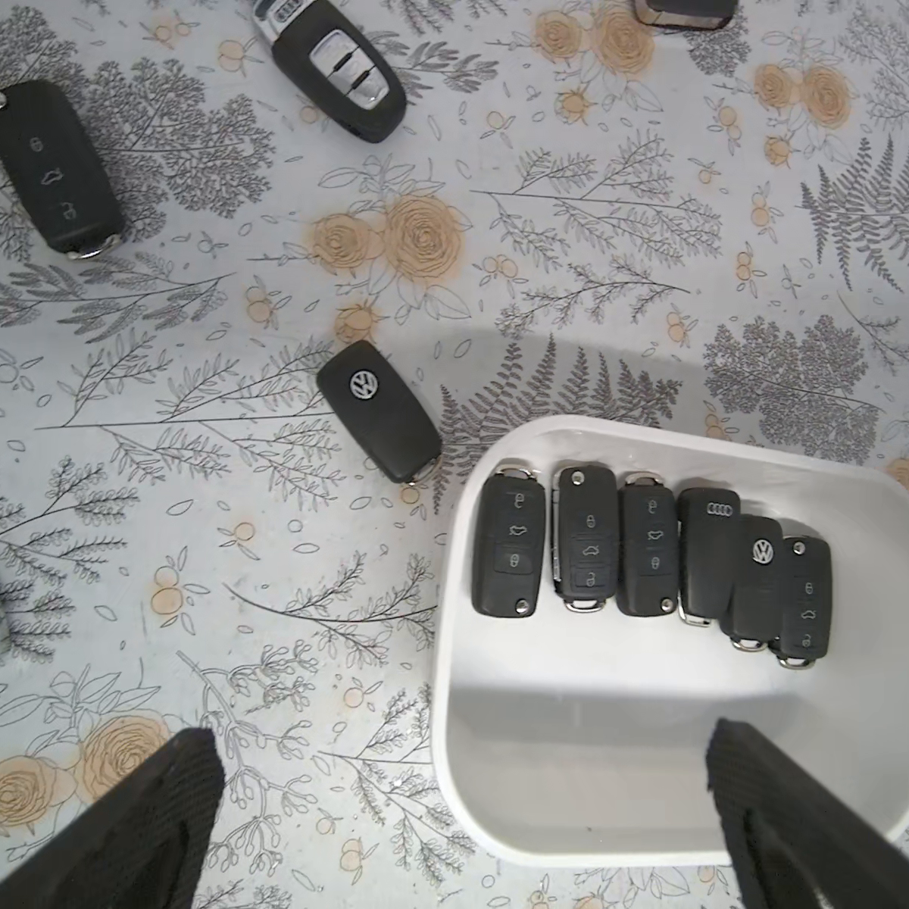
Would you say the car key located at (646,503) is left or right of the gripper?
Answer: Right
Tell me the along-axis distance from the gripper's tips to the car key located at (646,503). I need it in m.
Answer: 0.166 meters
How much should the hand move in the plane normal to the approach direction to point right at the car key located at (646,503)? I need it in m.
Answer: 0.100 meters to the right / 0.052 meters down
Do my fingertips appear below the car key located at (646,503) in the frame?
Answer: Yes
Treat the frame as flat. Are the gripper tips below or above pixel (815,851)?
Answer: Above
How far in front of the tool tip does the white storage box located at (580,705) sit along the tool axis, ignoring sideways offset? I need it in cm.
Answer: 12.2 centimeters
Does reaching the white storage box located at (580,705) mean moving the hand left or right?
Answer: Right
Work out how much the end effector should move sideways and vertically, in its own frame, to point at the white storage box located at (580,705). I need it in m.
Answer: 0.066 meters to the right / 0.141 meters down
